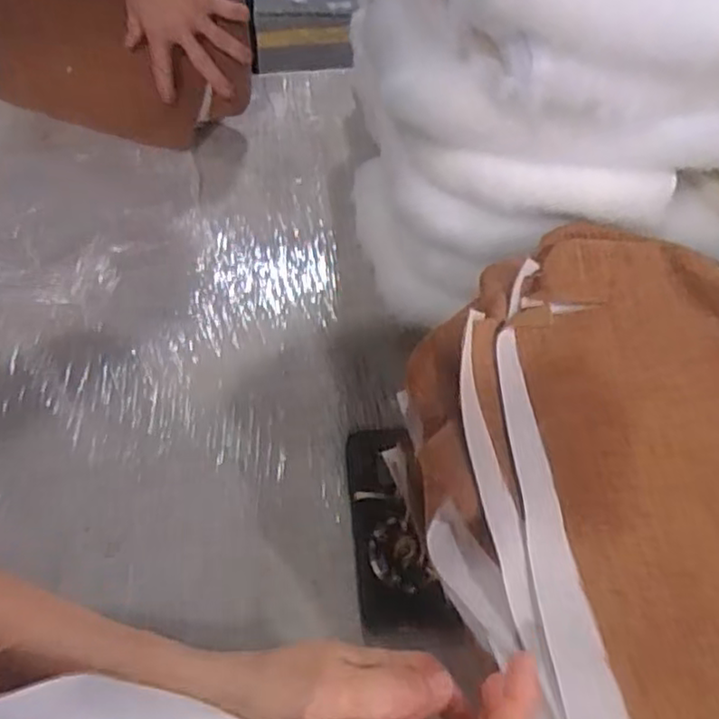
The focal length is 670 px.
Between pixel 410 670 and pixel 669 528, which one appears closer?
pixel 410 670

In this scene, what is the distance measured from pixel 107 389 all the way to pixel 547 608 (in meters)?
0.436

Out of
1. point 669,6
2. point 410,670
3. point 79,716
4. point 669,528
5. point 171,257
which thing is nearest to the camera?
point 79,716

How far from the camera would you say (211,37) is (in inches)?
28.96

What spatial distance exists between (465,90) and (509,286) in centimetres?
15.5

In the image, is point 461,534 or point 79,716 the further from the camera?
point 461,534

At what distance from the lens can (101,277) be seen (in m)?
0.691

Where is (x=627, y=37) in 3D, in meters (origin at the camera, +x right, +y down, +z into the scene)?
(0.170, -0.207, 0.426)

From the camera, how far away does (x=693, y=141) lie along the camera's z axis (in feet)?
1.731

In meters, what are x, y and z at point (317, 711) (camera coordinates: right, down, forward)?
(-0.021, 0.166, 0.335)

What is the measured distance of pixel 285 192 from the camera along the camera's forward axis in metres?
0.801

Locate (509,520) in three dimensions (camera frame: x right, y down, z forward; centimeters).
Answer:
(9.5, 10.2, 45.2)

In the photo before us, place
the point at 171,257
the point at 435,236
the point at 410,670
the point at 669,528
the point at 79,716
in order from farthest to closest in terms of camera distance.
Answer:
the point at 171,257 > the point at 435,236 > the point at 669,528 > the point at 410,670 > the point at 79,716

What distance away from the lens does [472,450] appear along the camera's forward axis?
45.4 cm

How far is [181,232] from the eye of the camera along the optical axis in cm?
74.0

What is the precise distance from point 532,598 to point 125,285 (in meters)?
0.503

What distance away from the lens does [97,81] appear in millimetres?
832

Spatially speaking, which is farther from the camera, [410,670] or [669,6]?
[669,6]

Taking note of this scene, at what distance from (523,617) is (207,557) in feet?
0.859

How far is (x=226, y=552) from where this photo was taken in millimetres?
571

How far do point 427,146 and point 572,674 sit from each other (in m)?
0.387

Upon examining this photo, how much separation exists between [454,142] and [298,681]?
1.327ft

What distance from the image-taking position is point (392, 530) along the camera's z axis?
0.562m
